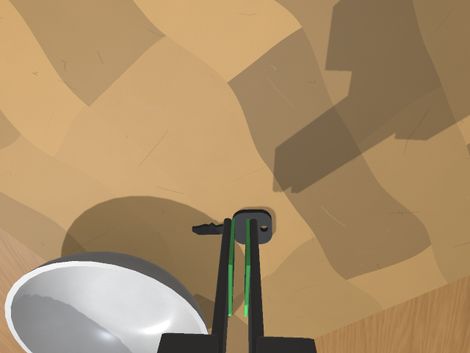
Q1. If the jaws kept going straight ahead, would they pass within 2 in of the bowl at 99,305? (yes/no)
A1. no

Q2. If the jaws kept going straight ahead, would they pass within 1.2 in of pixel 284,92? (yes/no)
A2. no

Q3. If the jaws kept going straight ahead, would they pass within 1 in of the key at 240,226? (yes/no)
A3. yes

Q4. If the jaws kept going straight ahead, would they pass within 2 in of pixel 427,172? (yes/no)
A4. no

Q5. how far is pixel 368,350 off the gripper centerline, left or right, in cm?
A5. Around 8.6 cm right.

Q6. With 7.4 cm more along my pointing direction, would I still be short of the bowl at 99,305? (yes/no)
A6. no

